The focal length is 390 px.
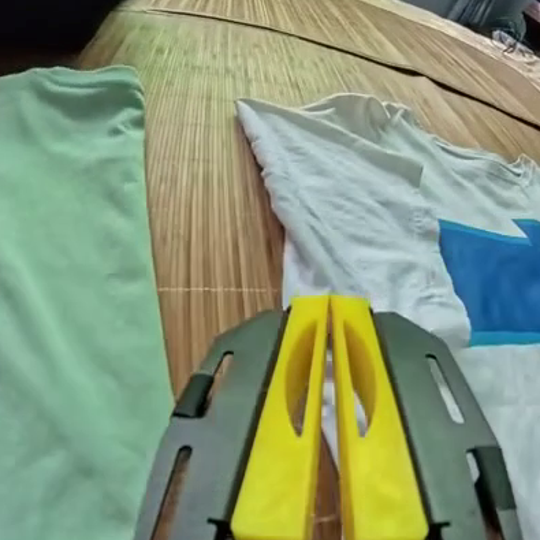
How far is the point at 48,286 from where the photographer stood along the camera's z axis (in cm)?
22.8

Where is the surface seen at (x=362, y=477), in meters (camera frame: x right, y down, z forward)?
(0.017, 0.040, 0.065)

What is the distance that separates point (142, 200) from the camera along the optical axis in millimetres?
288

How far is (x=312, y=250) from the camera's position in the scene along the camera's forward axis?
0.282 meters

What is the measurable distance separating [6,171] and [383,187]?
349 millimetres

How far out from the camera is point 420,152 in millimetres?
474

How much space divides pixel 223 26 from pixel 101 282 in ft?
1.846

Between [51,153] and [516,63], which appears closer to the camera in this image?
[51,153]

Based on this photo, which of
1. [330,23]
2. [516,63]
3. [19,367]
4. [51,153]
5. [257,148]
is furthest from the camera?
[516,63]

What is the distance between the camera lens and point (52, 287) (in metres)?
0.229

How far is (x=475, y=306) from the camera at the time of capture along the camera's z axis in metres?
0.316

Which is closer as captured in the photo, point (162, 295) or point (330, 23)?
point (162, 295)

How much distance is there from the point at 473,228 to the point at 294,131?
227 mm

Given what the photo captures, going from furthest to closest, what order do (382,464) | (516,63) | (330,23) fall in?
1. (516,63)
2. (330,23)
3. (382,464)

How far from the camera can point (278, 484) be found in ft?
0.216

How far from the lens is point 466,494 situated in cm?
5.8

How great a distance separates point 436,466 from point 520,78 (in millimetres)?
1657

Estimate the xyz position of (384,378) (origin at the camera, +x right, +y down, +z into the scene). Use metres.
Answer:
(0.027, 0.026, 0.087)

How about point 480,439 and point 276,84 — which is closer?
point 480,439

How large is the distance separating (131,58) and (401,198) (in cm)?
39.2

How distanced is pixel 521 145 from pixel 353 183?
1.776ft

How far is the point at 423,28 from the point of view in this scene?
1156 millimetres

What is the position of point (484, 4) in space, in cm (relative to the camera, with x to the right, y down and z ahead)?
(131.8, -178.2, 194.3)
